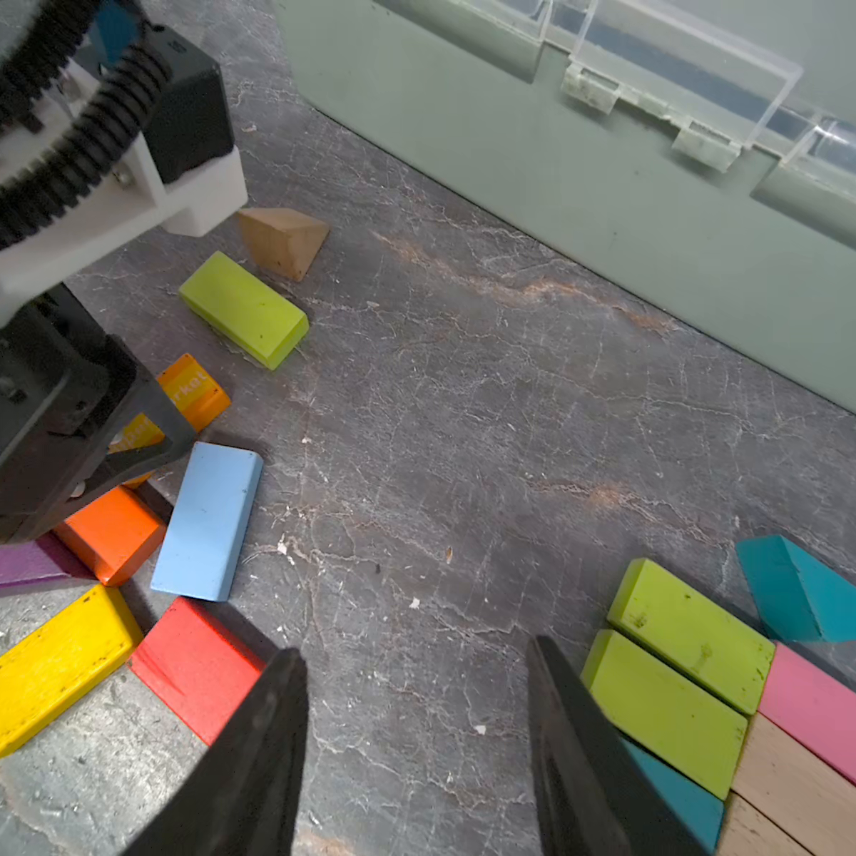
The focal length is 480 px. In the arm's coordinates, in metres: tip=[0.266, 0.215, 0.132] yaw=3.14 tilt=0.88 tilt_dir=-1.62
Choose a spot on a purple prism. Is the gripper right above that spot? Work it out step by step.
Purple prism: pixel (41, 563)
Going straight down, the gripper lands at: (398, 663)
Gap right in the image ≈ -0.139 m
Gap up in the image ≈ 0.032 m
Image right, in the arm's axes = (cos(yaw), sin(yaw)) = (cos(3.14), sin(3.14)) = (-1.000, 0.002)
Image up, in the arm's axes = (-sin(yaw), cos(yaw)) = (-0.002, -1.000)
Move = gap right × image right + gap up × image up = -0.139 × (-1.000, 0.002) + 0.032 × (-0.002, -1.000) = (0.139, -0.032) m
New position = tip + move = (0.266, 0.215) + (0.139, -0.032) = (0.405, 0.183) m
Length of the move = √(0.139² + (-0.032)²) = 0.143 m
Lined up (within 0.02 m)? 0.143 ≥ 0.02, so no
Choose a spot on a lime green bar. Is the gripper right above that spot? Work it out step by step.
Lime green bar: pixel (227, 295)
Going straight down, the gripper lands at: (398, 663)
Gap right in the image ≈ -0.090 m
Gap up in the image ≈ 0.156 m
Image right, in the arm's axes = (cos(yaw), sin(yaw)) = (cos(3.14), sin(3.14)) = (-1.000, 0.002)
Image up, in the arm's axes = (-sin(yaw), cos(yaw)) = (-0.002, -1.000)
Move = gap right × image right + gap up × image up = -0.090 × (-1.000, 0.002) + 0.156 × (-0.002, -1.000) = (0.090, -0.156) m
New position = tip + move = (0.266, 0.215) + (0.090, -0.156) = (0.356, 0.059) m
Length of the move = √(0.090² + (-0.156)²) = 0.180 m
Lined up (within 0.02 m)? 0.180 ≥ 0.02, so no
